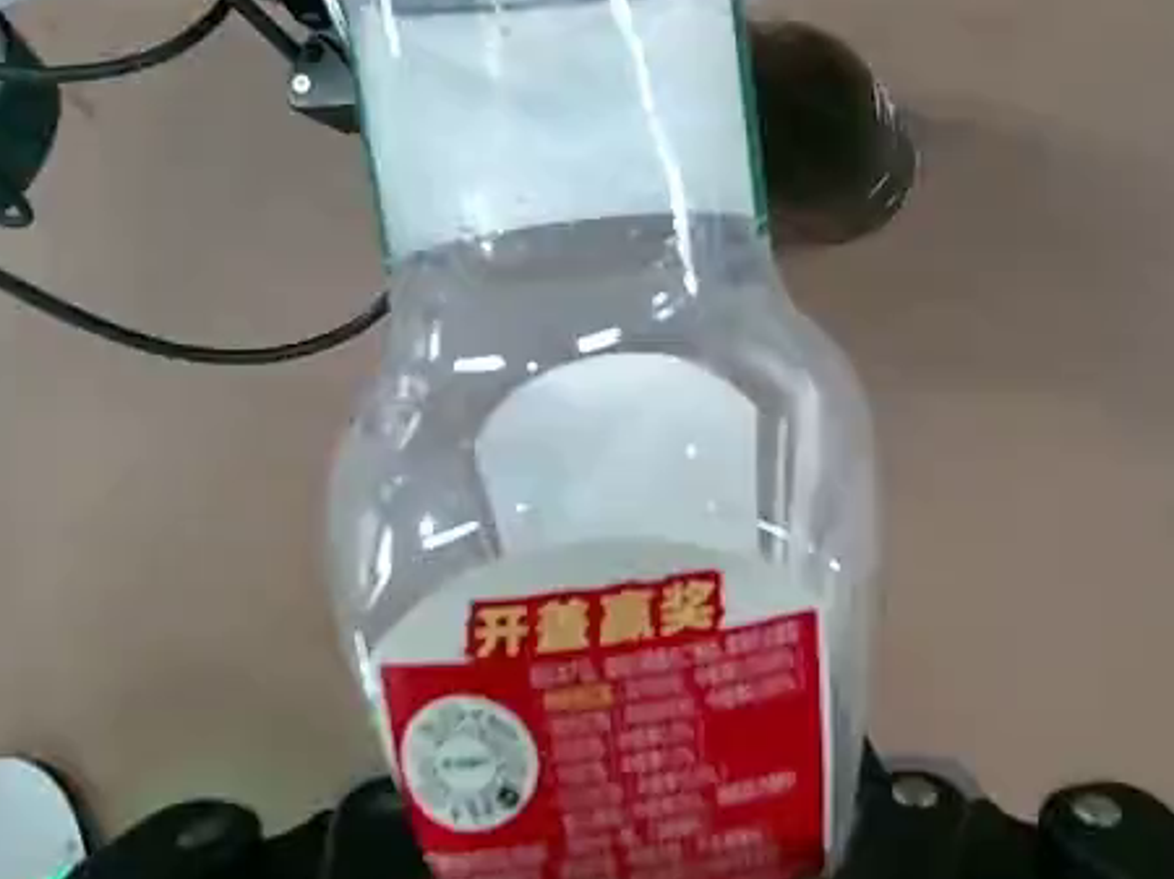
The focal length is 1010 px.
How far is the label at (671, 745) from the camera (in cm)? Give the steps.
Real size ≈ 3.8 cm
Opposite edges: (402, 784), (820, 725)
Size in the image = √((820 - 402)² + (784 - 725)²) = 422 px
Depth = focal length · real size / size in the image = 1010 · 3.8 / 422 = 9.1 cm
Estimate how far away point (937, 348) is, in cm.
56.8
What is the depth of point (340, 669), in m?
0.679
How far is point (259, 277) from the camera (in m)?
0.711
